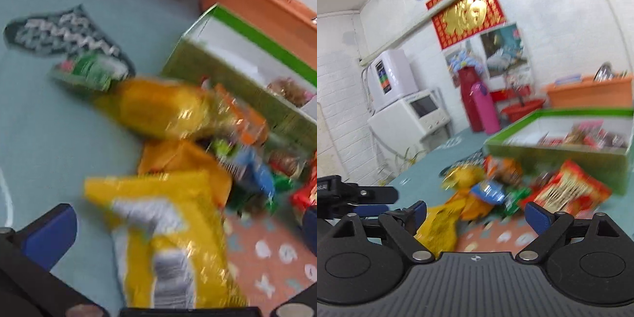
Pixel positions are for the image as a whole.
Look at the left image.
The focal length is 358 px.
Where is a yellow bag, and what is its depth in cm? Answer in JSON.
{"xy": [172, 242], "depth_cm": 17.7}
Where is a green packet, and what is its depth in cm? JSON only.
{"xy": [85, 72], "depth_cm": 27.9}
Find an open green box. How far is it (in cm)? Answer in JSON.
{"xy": [282, 111], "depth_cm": 34.2}
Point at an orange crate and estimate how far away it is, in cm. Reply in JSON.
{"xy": [268, 8], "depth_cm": 56.2}
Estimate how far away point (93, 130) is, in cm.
27.5
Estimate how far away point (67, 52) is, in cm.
33.7
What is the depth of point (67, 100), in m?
0.285
